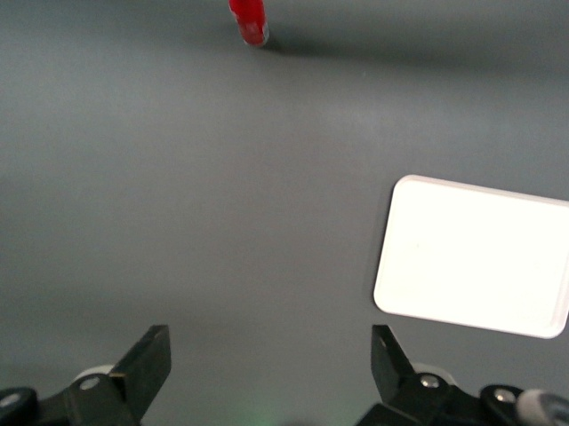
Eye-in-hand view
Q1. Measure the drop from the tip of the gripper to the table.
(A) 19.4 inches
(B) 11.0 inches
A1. (A)

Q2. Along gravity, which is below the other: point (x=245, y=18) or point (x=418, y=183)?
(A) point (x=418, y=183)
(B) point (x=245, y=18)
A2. (A)

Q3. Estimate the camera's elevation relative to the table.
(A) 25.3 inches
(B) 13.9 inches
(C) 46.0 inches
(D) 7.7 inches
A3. (A)

